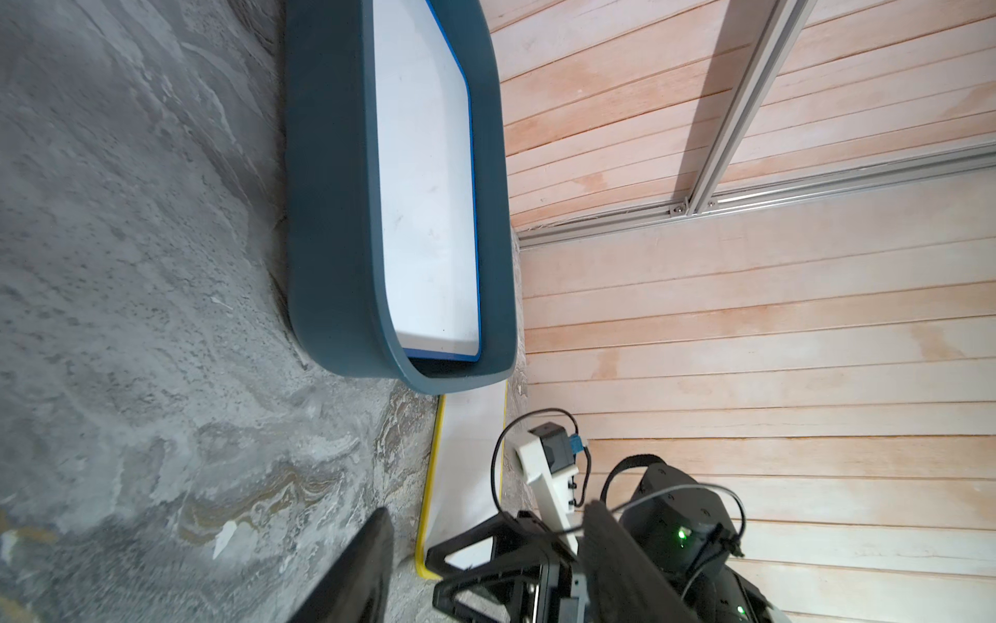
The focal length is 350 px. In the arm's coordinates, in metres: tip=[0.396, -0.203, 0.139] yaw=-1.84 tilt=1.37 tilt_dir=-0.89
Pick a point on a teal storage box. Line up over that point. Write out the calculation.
Teal storage box: pixel (328, 216)
Going straight down, the gripper lands at: (180, 512)
Gap right in the image ≈ -0.006 m (as if seen from straight overhead; perspective puts the point's pixel right of the landing spot)
Gap up in the image ≈ 0.117 m
Image right, in the arm's axes = (cos(yaw), sin(yaw)) = (cos(-1.84), sin(-1.84)) = (-0.266, -0.964)
Image up, in the arm's axes = (-sin(yaw), cos(yaw)) = (0.964, -0.266)
Move = gap right × image right + gap up × image up = -0.006 × (-0.266, -0.964) + 0.117 × (0.964, -0.266) = (0.114, -0.025) m
Goal = tip + move = (0.396, -0.203) + (0.114, -0.025) = (0.510, -0.228) m
Length of the move = √(0.114² + (-0.025)²) = 0.117 m
Lined up before moving (within 0.02 m)? 0.117 ≥ 0.02, so no
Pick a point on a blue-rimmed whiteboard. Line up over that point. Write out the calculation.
Blue-rimmed whiteboard: pixel (426, 188)
Going straight down, the gripper lands at: (180, 512)
Gap right in the image ≈ 0.094 m
Gap up in the image ≈ 0.233 m
Image right, in the arm's axes = (cos(yaw), sin(yaw)) = (cos(-1.84), sin(-1.84)) = (-0.266, -0.964)
Image up, in the arm's axes = (-sin(yaw), cos(yaw)) = (0.964, -0.266)
Move = gap right × image right + gap up × image up = 0.094 × (-0.266, -0.964) + 0.233 × (0.964, -0.266) = (0.200, -0.153) m
Goal = tip + move = (0.396, -0.203) + (0.200, -0.153) = (0.596, -0.356) m
Length of the move = √(0.200² + (-0.153)²) = 0.252 m
Lined up before moving (within 0.02 m)? 0.252 ≥ 0.02, so no
